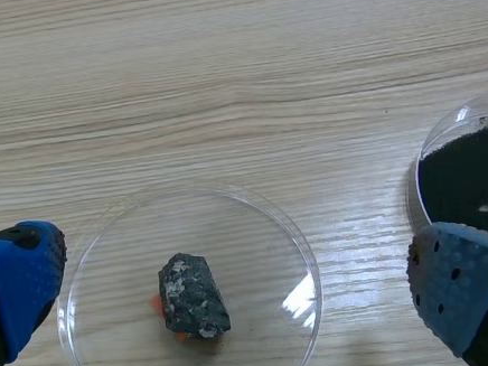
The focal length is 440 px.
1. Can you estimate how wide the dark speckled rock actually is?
1.9 centimeters
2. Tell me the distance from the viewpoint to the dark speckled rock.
14.1 centimeters
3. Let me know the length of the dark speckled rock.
2.9 centimeters
